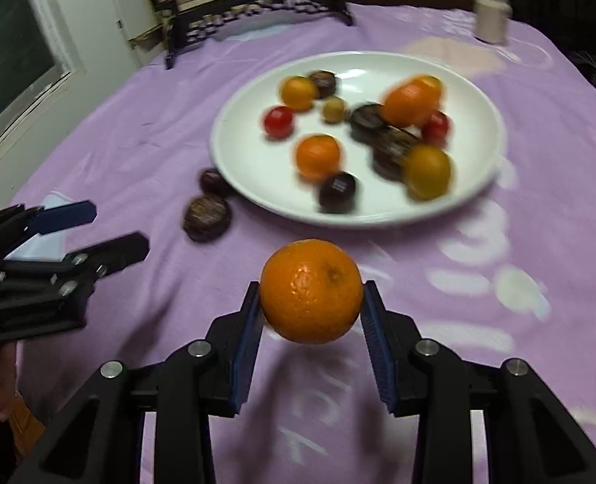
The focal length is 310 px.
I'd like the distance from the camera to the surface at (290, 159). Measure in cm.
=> 25.5 cm
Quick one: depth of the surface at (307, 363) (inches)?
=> 6.5 in
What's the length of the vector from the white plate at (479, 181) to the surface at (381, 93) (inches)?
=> 6.9 in
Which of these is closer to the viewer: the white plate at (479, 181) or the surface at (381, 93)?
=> The white plate at (479, 181)
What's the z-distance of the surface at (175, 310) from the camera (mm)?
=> 198 mm
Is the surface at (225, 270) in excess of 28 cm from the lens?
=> No
